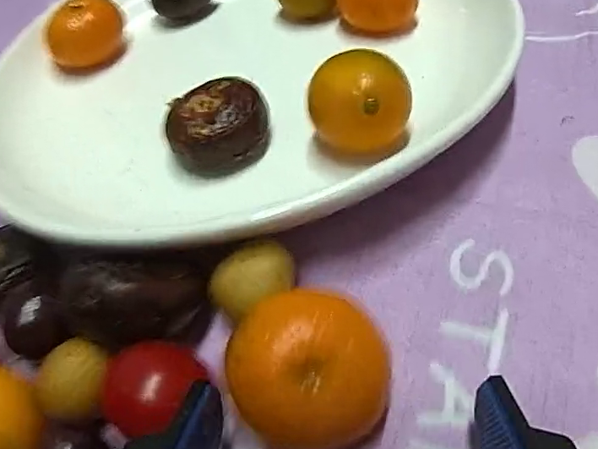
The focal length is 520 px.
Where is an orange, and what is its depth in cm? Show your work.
Position in the image: (309, 366)
Edge pixels: (235, 403), (384, 340)
Size in the image = sqrt((384 - 235)^2 + (403 - 340)^2) = 162 px
Real size ≈ 3.7 cm
Distance = focal length * real size / size in the image = 520 * 3.7 / 162 = 11.9 cm
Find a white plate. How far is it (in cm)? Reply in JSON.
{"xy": [74, 160], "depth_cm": 19.8}
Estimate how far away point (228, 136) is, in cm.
17.2
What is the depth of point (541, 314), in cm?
14.7
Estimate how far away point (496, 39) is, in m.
0.187
